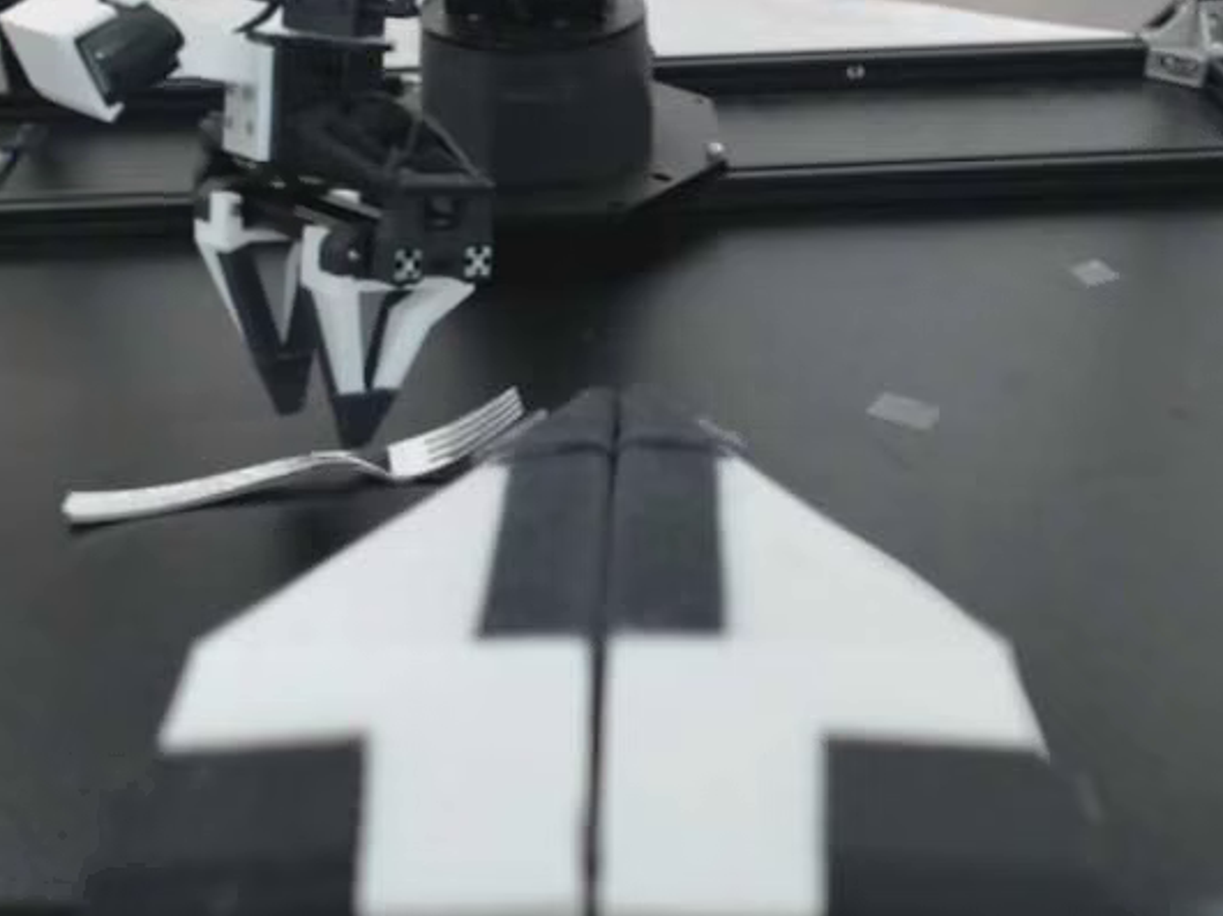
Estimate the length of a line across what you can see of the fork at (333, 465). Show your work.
Actual size ≈ 18.9 cm
Edges: (80, 525), (520, 422)
Apparent size = sqrt((520 - 80)^2 + (525 - 422)^2) = 452 px
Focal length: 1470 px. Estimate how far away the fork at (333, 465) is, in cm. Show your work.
Distance from the camera = focal length * actual size / apparent size = 1470 * 18.9 / 452 = 61.5 cm
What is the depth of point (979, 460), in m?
0.617
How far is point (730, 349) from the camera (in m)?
0.703
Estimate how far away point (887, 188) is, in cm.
83.3
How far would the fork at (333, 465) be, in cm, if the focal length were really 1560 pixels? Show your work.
Distance from the camera = focal length * actual size / apparent size = 1560 * 18.9 / 452 = 65.2 cm
